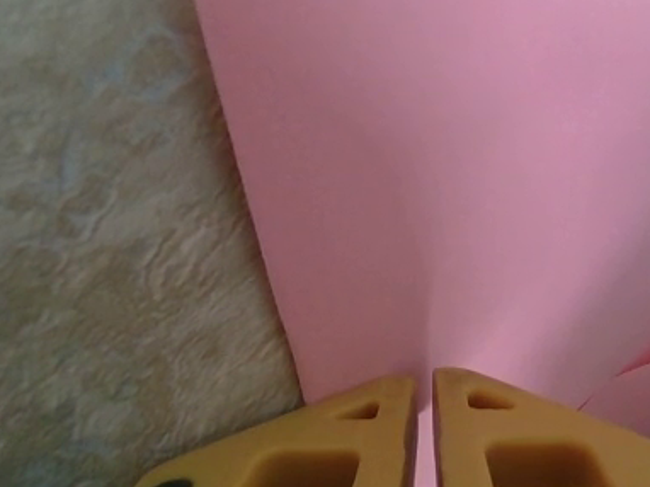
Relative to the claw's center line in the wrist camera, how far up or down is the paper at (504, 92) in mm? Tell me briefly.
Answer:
Looks like 42 mm up.
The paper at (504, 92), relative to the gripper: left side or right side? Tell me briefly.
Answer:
That's right.
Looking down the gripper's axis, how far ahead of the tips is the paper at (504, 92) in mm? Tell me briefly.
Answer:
Roughly 9 mm ahead of the tips.
